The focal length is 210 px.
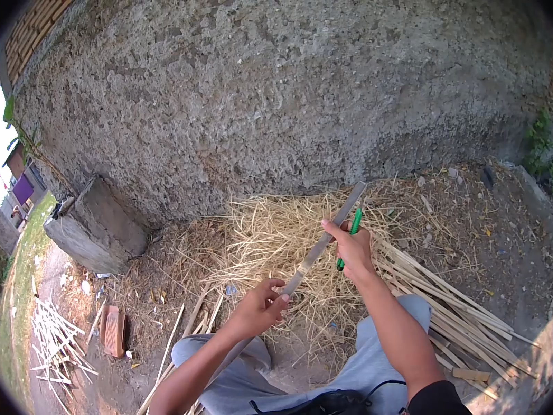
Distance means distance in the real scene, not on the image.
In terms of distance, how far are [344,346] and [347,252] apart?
0.585m

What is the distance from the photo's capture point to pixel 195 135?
82.0 cm

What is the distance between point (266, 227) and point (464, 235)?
1035mm

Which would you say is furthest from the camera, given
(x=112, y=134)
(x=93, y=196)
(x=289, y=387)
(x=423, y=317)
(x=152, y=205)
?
(x=152, y=205)

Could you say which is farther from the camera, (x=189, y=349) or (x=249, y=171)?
(x=249, y=171)

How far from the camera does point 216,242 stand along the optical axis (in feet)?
3.645

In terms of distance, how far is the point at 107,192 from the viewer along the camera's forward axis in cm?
92.2

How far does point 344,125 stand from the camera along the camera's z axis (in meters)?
0.856

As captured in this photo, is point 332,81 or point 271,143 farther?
point 271,143

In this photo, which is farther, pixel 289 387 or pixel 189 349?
pixel 289 387

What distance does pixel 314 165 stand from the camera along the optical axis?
3.314ft

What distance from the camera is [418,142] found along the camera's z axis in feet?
3.045

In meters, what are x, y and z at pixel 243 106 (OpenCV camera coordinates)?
(-0.131, -0.395, 0.764)

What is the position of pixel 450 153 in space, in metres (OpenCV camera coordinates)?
(1.090, -0.340, 0.976)

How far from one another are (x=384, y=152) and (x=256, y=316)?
983 millimetres

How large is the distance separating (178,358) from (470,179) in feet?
5.449

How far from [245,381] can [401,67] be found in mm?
1200

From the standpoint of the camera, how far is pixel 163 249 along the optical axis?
1.103 meters

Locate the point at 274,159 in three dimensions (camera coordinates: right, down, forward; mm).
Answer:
(-8, -223, 969)

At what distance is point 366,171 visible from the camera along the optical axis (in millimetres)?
1047

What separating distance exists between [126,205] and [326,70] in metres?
1.236

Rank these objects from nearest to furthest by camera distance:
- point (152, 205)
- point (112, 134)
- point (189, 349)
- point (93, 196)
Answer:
point (189, 349), point (112, 134), point (93, 196), point (152, 205)

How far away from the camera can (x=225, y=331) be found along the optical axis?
0.298 metres
